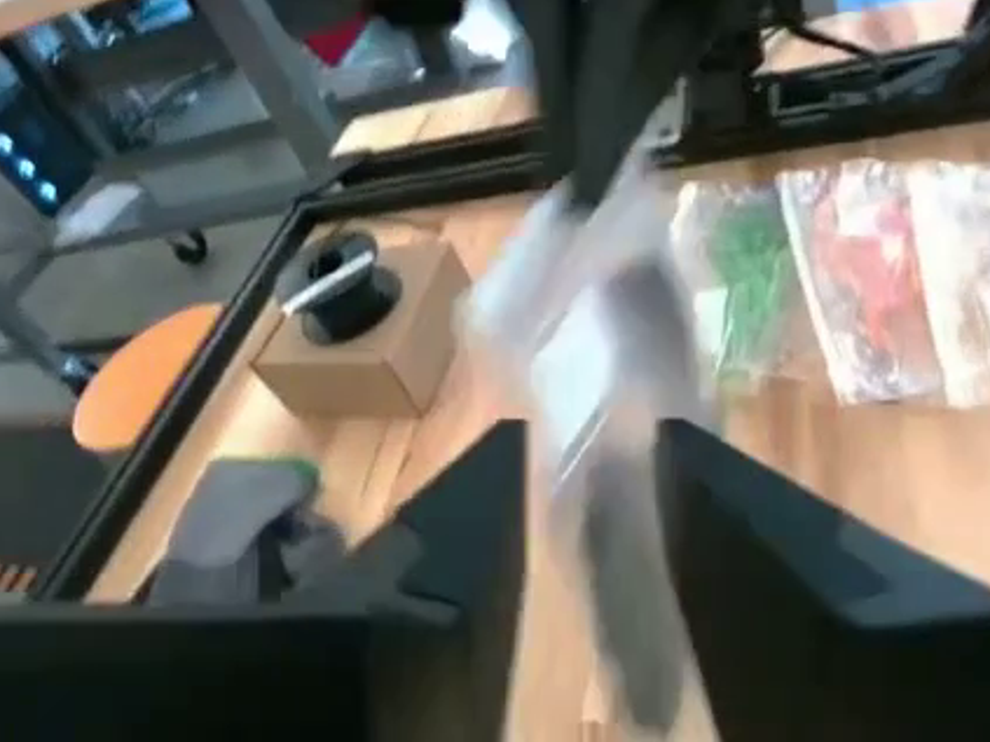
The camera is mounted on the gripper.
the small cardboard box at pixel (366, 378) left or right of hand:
Left
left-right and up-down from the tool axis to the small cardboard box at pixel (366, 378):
Left 10.6 cm and down 12.3 cm
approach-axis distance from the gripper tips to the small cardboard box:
30.8 cm
